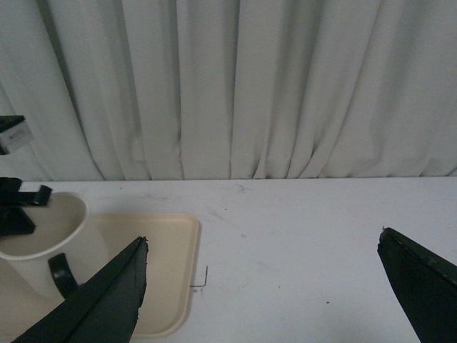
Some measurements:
(1) Before grasping the plate at column 168, row 271, should you move the gripper right? Yes or no?
Solution: No.
(2) Robot self-check: advance 10 centimeters in gripper direction; still short of the plate at column 168, row 271? Yes or no?
Solution: Yes.
(3) how much up/down does the arm need to go, in the end effector's frame, to face the plate at column 168, row 271 straight on
Solution: Down by 25.7 centimeters.
